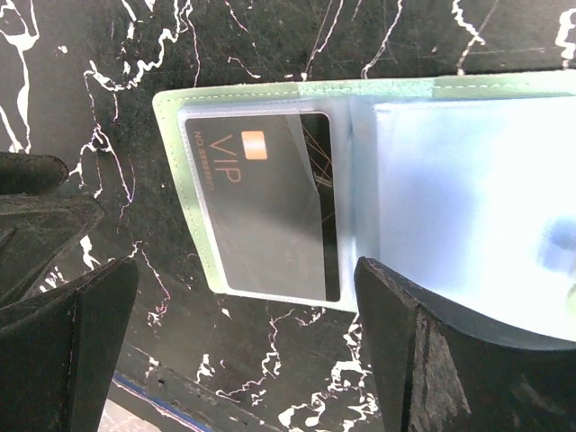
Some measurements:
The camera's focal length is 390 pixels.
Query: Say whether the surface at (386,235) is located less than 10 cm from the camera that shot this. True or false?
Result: False.
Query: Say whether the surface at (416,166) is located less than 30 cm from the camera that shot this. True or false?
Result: True.
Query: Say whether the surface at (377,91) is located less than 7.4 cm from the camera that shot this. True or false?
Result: False.
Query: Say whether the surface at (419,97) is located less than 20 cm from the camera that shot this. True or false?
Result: True.
